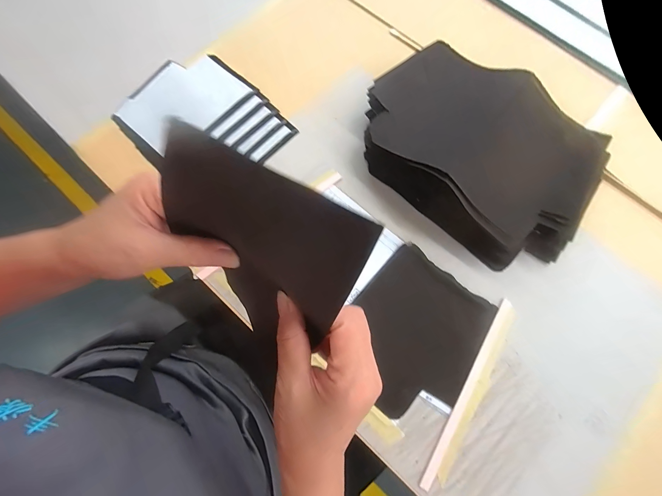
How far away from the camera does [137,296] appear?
471 millimetres

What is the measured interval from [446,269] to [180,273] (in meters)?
0.450

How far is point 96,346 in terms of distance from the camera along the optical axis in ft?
1.246

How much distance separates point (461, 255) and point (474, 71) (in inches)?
8.89

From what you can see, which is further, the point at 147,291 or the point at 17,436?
the point at 147,291

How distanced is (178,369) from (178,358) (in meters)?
0.015

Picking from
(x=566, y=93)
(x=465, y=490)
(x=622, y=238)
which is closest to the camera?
(x=465, y=490)

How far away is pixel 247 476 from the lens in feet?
0.979

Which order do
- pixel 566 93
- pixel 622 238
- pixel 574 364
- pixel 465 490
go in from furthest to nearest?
pixel 566 93, pixel 622 238, pixel 574 364, pixel 465 490

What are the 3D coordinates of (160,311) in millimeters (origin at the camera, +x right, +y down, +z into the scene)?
(-248, 92, 426)

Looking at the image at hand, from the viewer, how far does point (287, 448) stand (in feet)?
0.639

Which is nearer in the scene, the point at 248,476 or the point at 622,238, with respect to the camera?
the point at 248,476

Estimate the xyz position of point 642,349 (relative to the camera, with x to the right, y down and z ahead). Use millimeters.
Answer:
(353, 115, 333)

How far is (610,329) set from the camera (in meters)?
0.342

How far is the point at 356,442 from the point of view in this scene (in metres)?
0.462

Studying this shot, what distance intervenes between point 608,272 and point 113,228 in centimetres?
50.9

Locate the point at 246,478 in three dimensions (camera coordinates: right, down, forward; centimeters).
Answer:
(-8.5, 23.1, 29.5)

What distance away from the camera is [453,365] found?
12.74 inches

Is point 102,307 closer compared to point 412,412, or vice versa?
point 412,412

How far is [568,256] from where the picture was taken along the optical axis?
361mm

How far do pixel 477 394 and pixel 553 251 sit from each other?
18.7cm

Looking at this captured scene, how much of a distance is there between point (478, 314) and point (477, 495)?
0.588ft

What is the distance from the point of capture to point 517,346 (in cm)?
33.6
